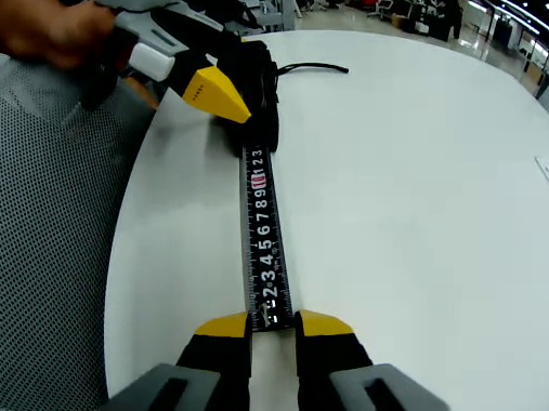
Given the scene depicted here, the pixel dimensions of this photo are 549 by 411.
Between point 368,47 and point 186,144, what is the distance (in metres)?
0.397

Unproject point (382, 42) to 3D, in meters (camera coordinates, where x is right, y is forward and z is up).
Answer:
(0.240, 0.371, 0.363)

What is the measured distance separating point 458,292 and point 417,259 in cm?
4.5

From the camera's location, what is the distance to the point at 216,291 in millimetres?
137

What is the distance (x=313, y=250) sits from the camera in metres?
0.147

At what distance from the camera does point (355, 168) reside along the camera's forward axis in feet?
0.594

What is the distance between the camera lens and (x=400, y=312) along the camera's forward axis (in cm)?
11.8

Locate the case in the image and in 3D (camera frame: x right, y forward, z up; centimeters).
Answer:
(249,78), at (-1.9, 15.3, 9.6)

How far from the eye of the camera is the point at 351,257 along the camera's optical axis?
141 millimetres

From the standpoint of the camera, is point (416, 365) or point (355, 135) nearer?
point (416, 365)

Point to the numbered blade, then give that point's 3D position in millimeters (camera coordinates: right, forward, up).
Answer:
(262, 241), at (-7, 133, -21)

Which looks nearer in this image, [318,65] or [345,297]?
[345,297]

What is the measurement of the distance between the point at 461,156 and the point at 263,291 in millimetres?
241

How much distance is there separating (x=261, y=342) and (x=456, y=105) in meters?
0.381

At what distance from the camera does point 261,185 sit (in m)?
0.161

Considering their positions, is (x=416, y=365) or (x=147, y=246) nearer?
(x=416, y=365)

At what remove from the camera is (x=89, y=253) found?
15.5 cm

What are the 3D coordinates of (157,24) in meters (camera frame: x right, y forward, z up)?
(-0.091, 0.118, 0.141)

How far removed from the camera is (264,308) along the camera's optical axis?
11.0 centimetres
